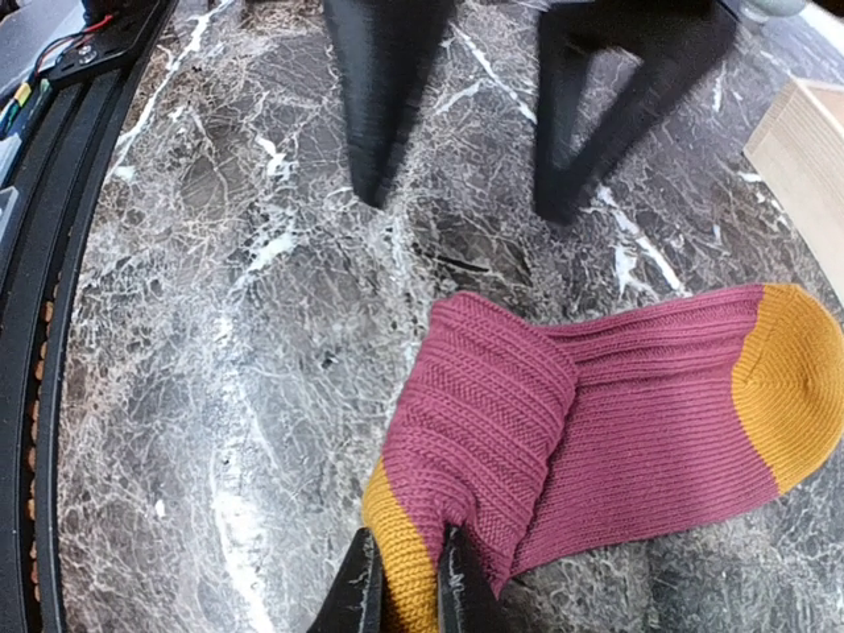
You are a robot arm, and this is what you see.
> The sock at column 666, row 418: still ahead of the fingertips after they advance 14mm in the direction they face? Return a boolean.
true
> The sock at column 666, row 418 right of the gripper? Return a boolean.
true
